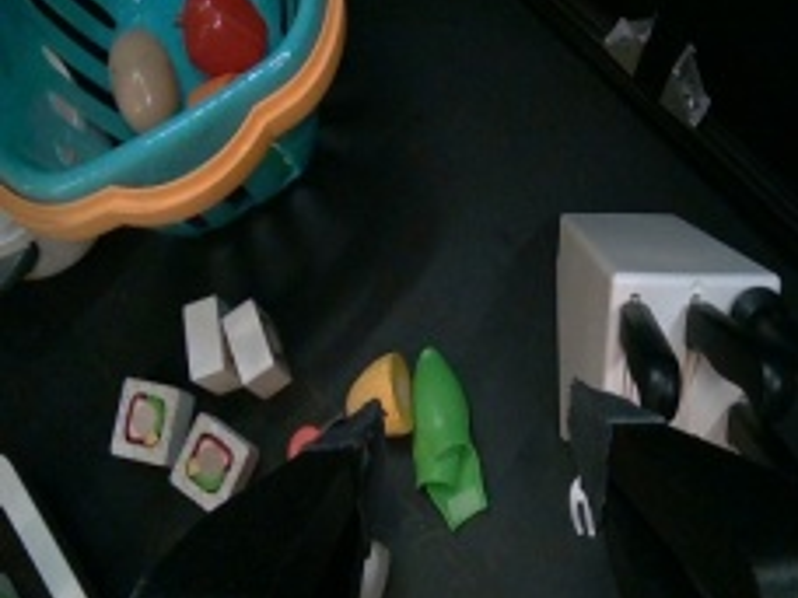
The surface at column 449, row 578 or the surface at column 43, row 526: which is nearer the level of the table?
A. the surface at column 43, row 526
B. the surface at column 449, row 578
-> B
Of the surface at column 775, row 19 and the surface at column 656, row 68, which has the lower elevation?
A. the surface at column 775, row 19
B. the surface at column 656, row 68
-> B
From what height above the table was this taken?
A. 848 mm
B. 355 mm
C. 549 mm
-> B
